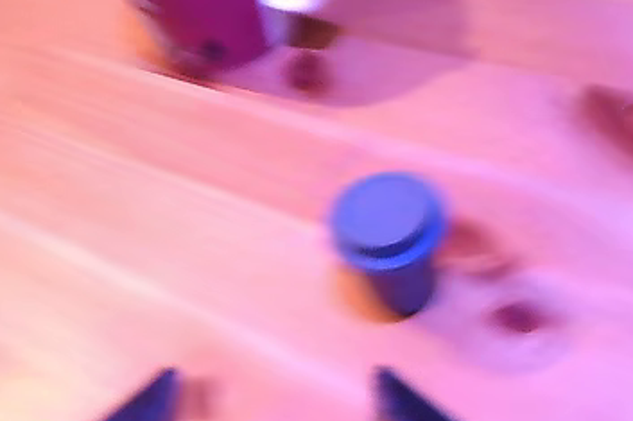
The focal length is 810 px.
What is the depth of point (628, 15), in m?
0.33
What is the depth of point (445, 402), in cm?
24.8
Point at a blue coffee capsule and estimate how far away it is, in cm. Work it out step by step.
Location: (388, 219)
Endpoints: (352, 184), (434, 276)
Size in pixels = sqrt((434 - 352)^2 + (276 - 184)^2) = 123 px
True size ≈ 3.9 cm
Depth = focal length * true size / size in pixels = 810 * 3.9 / 123 = 25.7 cm
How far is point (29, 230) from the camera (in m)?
0.35
